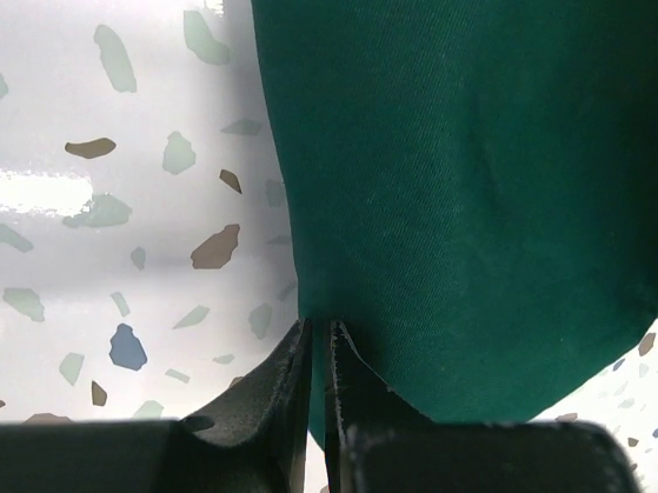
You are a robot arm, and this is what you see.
the surface at (4, 231) depth (from camera)	14.7 centimeters.
d(the surface at (517, 219), the surface at (304, 362))	12.1 centimeters.
Distance (the surface at (377, 119), the surface at (4, 231))	12.3 centimeters.
